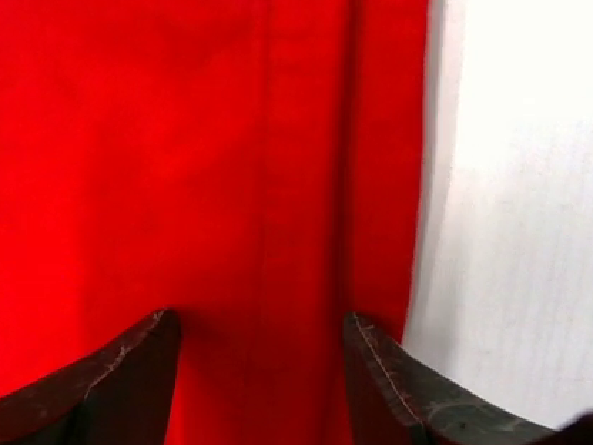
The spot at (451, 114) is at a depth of 132 millimeters.
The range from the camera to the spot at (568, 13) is 121 millimeters.
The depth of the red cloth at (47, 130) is 150 millimeters.
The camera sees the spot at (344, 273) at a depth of 145 millimeters.
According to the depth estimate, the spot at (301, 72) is 133 millimeters from the camera.
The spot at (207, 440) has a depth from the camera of 159 millimeters.
